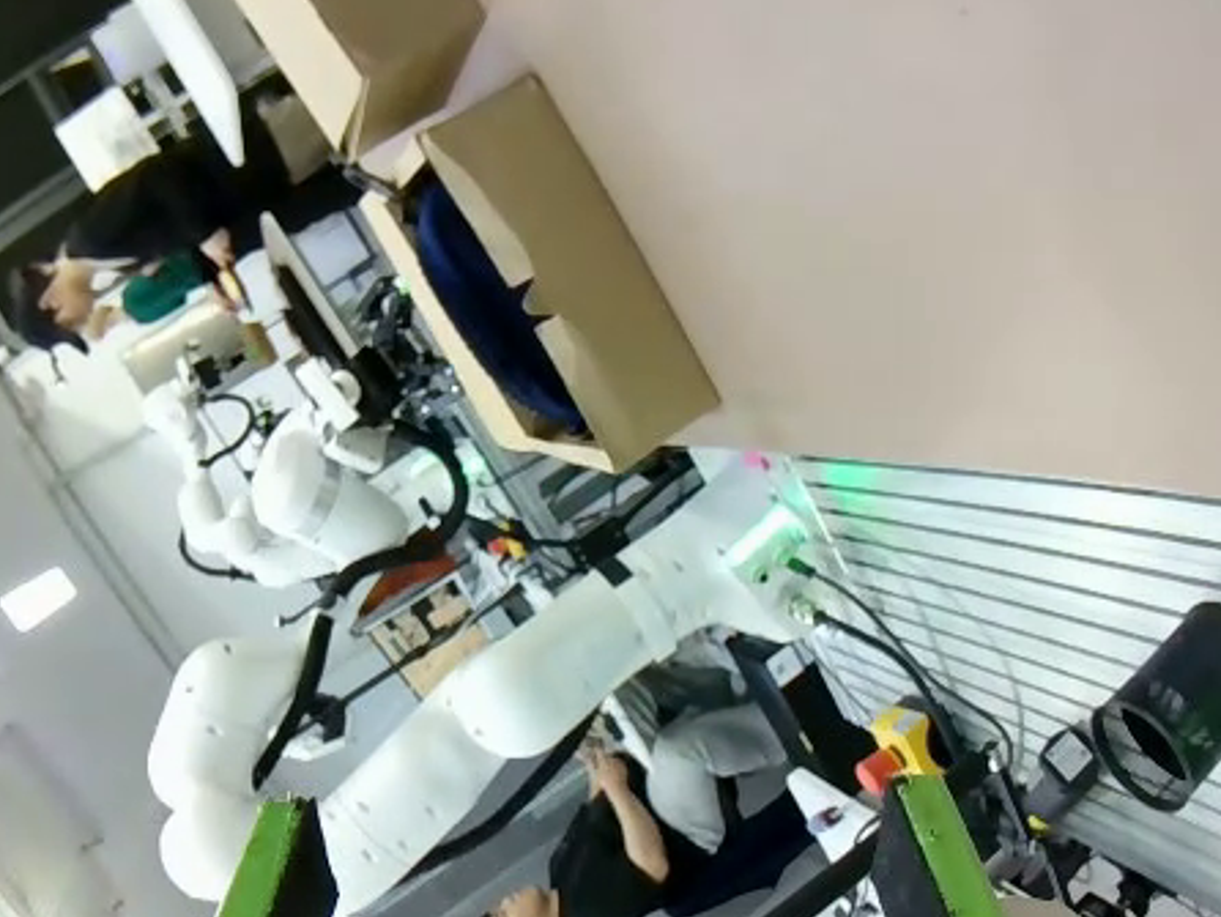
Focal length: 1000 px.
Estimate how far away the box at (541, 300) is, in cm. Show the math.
Physical size ≈ 23.7 cm
Endpoints: (444, 124), (631, 464)
Size in the image = √((631 - 444)² + (464 - 124)²) = 388 px
Distance from the camera = focal length · physical size / size in the image = 1000 · 23.7 / 388 = 61.1 cm
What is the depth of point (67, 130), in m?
4.227
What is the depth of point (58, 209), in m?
5.628
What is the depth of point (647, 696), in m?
3.072
